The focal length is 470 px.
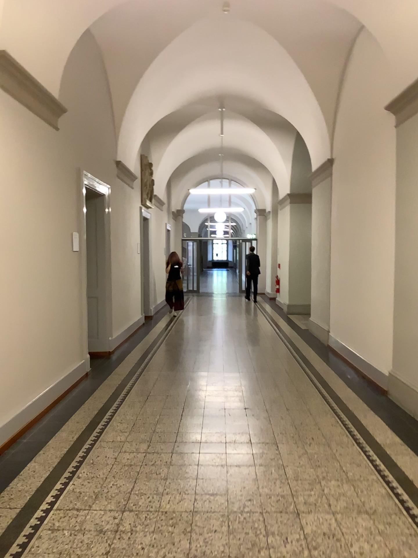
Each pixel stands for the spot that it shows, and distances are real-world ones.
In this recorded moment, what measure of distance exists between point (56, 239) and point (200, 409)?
7.37 ft

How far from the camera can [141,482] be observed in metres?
3.03

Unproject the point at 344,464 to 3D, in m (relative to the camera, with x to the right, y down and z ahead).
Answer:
(0.94, 1.31, 3.28)

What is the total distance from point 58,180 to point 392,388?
4.06 metres

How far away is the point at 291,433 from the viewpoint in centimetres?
384

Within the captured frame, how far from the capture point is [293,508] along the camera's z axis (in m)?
2.72

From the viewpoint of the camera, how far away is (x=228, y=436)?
12.4ft

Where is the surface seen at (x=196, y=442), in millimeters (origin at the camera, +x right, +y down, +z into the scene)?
(-110, 1297, 3660)

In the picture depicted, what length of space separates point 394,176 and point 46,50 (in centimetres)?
360

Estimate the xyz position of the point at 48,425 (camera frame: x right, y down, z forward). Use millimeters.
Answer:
(-1380, 1256, 3965)

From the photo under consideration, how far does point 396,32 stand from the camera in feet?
15.0

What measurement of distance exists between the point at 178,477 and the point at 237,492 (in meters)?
0.43

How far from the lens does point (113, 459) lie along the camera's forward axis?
3.34m

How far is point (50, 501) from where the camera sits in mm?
2779

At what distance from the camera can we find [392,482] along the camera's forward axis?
119 inches

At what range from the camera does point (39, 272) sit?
4289mm
